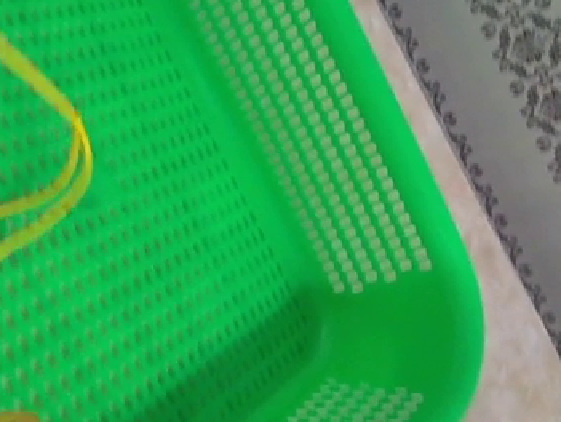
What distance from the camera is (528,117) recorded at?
57.1cm

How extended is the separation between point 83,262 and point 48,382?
0.185ft

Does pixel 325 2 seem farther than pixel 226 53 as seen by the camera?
No

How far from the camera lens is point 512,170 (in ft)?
1.977

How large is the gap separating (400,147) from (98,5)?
179mm

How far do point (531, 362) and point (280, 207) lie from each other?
0.302 metres

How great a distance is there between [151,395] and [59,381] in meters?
0.044

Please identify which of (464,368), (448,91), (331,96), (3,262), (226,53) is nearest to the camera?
(3,262)

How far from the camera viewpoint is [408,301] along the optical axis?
356 millimetres

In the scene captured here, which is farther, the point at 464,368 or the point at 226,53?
the point at 226,53

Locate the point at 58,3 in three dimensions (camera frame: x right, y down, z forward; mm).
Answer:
(-113, -106, 337)

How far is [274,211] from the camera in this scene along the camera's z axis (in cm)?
38.6

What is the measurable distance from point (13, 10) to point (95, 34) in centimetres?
4.0

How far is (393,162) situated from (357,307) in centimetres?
9.4

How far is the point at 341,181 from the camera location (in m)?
0.362

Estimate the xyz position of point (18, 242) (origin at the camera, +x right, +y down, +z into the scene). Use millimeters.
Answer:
(-115, 14, 293)

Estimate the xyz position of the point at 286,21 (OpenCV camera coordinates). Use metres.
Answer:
(0.004, -0.103, 0.347)

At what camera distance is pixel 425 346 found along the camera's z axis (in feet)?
1.124

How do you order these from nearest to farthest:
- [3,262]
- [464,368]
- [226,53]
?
[3,262], [464,368], [226,53]

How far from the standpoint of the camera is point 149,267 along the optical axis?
32.9cm

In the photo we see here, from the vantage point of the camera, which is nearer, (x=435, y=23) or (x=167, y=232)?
(x=167, y=232)

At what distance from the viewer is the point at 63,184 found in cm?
31.2

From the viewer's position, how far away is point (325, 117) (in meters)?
0.354
